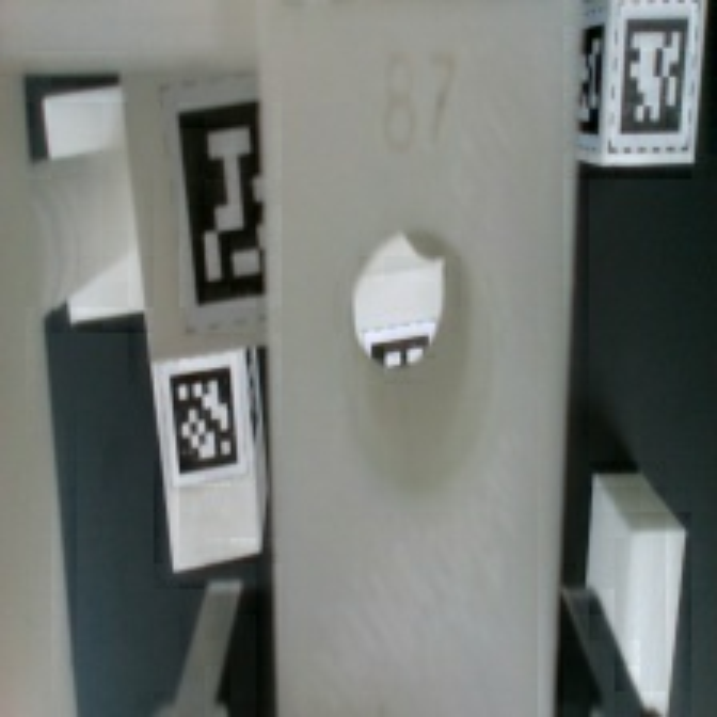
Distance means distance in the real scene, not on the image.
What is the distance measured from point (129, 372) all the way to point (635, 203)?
203mm

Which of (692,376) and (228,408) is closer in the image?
(228,408)

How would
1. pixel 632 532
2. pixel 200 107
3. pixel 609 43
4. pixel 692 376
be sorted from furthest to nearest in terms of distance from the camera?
pixel 692 376 > pixel 632 532 > pixel 609 43 > pixel 200 107

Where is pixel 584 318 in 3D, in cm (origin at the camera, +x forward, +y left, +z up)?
(20.5, -8.9, 0.8)

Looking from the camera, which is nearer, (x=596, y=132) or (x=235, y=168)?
(x=235, y=168)

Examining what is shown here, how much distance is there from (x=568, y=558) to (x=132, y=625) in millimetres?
189

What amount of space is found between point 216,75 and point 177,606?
6.72 inches

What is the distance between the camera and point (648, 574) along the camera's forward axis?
186 mm

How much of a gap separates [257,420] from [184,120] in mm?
111

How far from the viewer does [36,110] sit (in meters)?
0.19

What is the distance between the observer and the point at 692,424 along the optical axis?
0.21m

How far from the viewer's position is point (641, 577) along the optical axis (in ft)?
0.61

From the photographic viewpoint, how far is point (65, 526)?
0.21m

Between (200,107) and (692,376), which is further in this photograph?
(692,376)

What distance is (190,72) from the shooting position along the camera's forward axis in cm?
8.3

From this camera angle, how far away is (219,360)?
167 millimetres

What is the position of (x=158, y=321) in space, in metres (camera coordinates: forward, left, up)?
(0.090, 0.036, 0.003)

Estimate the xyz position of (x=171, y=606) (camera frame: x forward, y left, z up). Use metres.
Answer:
(0.219, 0.083, -0.062)

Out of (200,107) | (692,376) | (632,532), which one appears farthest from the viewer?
(692,376)

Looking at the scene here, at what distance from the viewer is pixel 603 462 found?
8.41 inches

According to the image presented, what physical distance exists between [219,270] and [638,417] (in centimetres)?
18.7

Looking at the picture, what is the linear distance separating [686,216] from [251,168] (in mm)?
185

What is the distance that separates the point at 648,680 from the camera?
193mm
